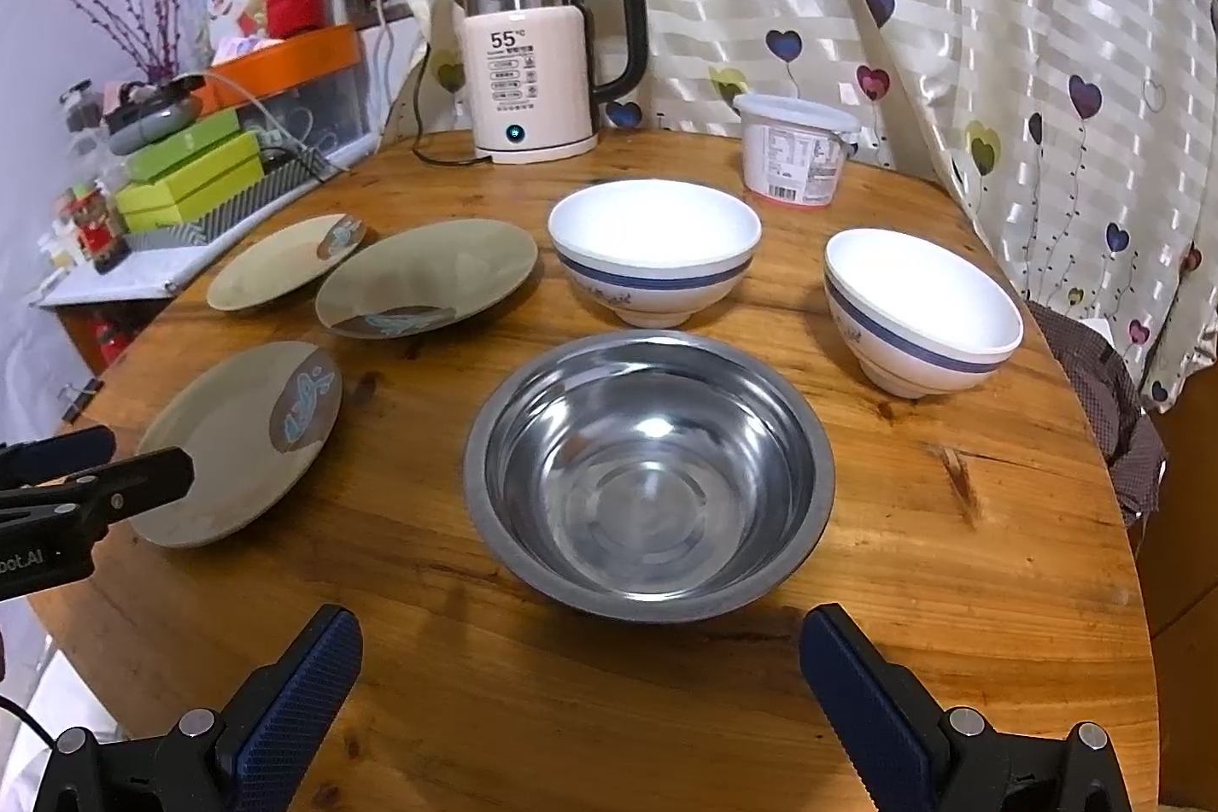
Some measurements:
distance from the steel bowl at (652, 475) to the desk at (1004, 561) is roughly 17.0 centimetres
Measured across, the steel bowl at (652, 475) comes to 12.7 centimetres.
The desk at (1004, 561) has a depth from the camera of 17.3 centimetres.
